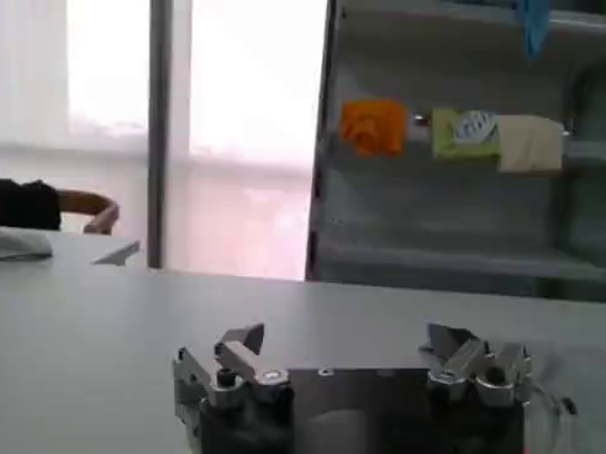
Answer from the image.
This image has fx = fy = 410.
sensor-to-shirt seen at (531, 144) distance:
112.4 centimeters
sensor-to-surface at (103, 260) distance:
70.3 centimeters
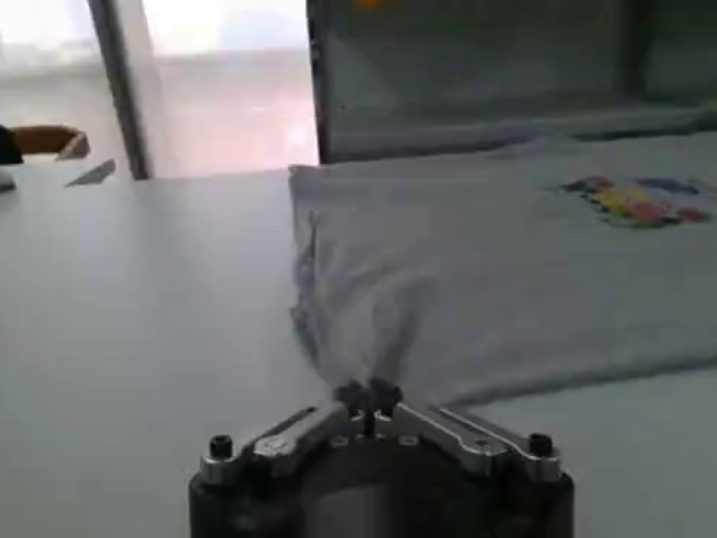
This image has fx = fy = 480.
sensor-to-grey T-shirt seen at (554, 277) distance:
32.7 centimeters
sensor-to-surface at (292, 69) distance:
162.3 centimeters
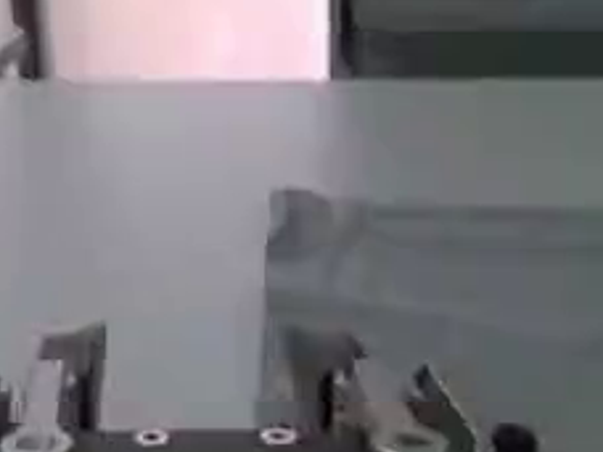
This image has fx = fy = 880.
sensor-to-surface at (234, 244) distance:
49.4 centimeters
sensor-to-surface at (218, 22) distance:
186.0 centimeters
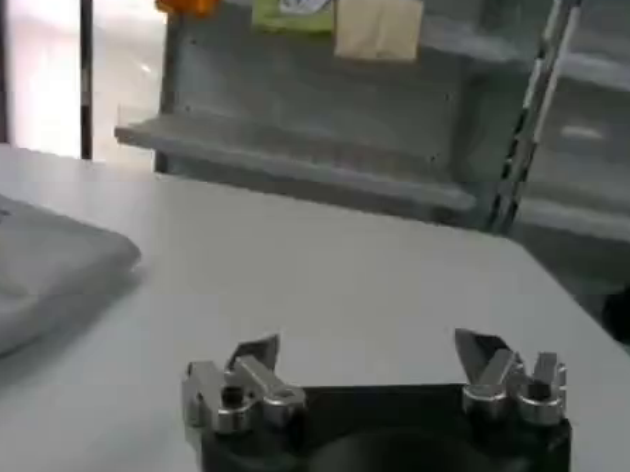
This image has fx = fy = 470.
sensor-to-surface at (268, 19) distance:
105.5 centimeters
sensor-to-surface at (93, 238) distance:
36.3 centimeters
